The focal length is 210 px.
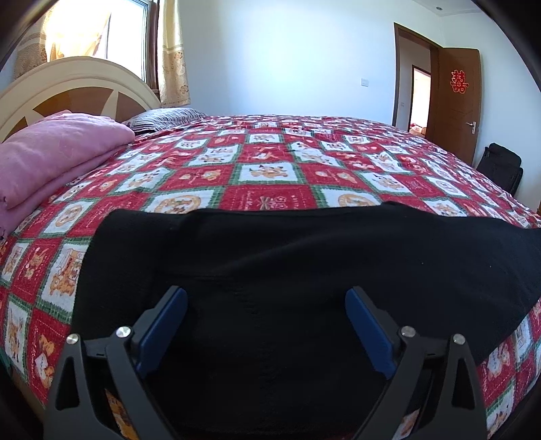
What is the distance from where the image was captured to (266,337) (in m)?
0.089

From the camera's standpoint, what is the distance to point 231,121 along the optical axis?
2.805 ft

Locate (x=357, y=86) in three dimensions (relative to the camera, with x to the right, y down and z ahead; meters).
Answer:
(1.056, -1.622, 1.738)

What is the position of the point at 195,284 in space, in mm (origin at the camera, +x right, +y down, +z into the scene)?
(-39, 30, 110)

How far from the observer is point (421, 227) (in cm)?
14.7

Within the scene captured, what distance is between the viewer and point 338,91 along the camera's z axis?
1.808m

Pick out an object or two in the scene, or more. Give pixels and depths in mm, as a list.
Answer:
- bed (270, 176): 260 mm

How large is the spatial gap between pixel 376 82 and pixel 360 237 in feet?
8.554

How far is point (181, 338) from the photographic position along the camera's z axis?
8.6cm

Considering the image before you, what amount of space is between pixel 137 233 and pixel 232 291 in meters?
0.074

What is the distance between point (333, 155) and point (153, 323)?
1.422 ft

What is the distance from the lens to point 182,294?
0.097 meters

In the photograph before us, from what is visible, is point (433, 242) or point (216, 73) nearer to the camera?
point (433, 242)

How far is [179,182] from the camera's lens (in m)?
0.255

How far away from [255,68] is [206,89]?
587 mm

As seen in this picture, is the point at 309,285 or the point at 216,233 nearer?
the point at 309,285

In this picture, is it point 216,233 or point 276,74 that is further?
point 276,74

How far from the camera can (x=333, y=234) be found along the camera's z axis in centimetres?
13.9
